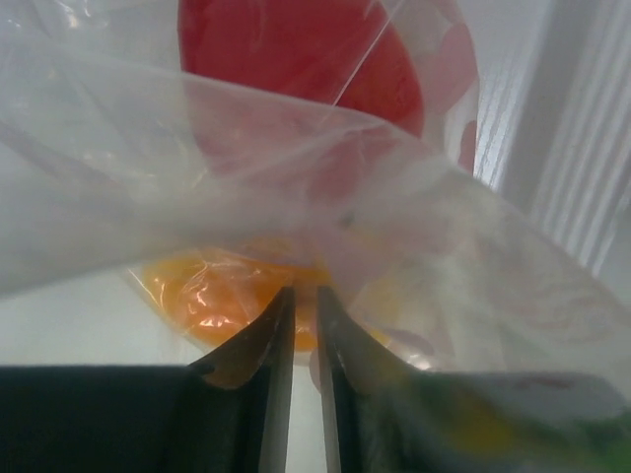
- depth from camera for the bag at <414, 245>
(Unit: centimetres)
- About 19.5 cm.
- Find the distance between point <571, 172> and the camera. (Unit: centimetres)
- Its depth is about 16.7 cm.
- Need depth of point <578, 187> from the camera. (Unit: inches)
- It's roughly 6.6 in from the lens.
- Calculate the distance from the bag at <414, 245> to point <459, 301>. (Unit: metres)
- Estimated: 0.040 m.
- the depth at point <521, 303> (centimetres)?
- Roughly 20.1 cm.
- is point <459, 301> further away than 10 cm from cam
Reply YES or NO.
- YES
